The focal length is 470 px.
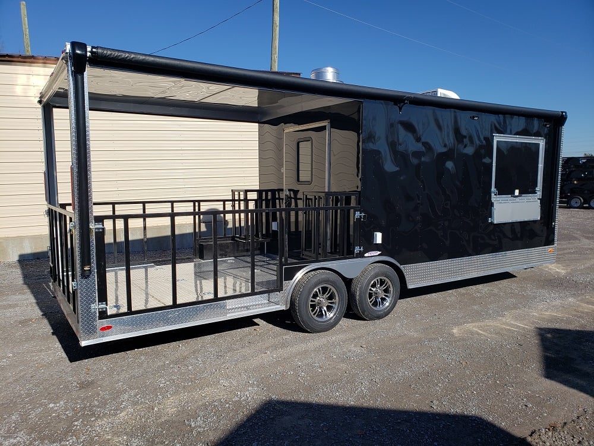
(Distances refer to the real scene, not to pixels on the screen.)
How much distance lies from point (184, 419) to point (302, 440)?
86 centimetres

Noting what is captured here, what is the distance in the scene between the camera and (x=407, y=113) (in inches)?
218

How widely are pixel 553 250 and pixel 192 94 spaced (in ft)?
19.6

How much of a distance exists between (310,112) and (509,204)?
3.18 meters

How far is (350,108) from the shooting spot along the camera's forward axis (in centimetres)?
529

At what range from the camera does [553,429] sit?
3215mm

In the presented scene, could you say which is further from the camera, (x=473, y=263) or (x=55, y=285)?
(x=473, y=263)

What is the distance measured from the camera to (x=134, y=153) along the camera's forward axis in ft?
32.1

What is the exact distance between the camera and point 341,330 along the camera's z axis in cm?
519

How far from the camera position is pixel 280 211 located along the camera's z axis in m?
4.69

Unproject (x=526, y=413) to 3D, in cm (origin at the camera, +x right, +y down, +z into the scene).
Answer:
(167, 139, 342)

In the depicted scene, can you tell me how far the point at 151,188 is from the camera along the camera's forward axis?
10.0 metres

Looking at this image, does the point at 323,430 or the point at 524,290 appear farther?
the point at 524,290

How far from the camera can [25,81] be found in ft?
28.5

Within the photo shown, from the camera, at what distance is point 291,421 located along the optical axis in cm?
329

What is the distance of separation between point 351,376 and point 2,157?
26.0 ft

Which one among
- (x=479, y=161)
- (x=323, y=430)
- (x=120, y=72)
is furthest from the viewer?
(x=479, y=161)

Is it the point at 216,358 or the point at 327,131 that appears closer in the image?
the point at 216,358

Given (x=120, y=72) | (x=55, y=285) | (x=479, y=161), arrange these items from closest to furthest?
(x=120, y=72)
(x=55, y=285)
(x=479, y=161)

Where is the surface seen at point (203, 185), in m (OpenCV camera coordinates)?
(-2.11, -0.85, 10.60)

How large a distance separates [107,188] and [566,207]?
21547 mm

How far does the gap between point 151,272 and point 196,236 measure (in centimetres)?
126

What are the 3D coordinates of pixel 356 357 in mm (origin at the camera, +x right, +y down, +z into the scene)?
(562, 1261, 4422)
